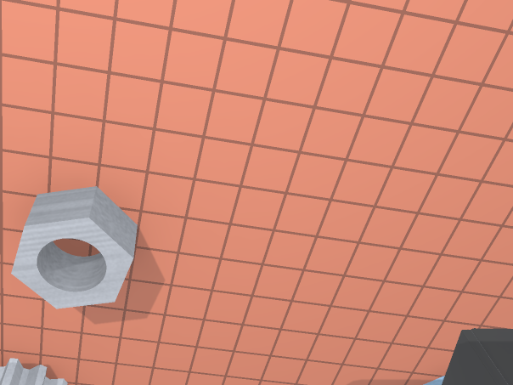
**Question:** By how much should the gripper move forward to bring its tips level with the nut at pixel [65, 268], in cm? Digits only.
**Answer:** 3.6

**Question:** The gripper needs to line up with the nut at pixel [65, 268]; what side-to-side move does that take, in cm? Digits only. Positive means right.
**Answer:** -2.7

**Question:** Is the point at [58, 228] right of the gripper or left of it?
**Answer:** left

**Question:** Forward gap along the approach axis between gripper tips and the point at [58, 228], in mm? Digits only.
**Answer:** 27

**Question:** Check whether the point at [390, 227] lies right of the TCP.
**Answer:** Yes

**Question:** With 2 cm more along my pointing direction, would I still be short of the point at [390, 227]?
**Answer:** Yes

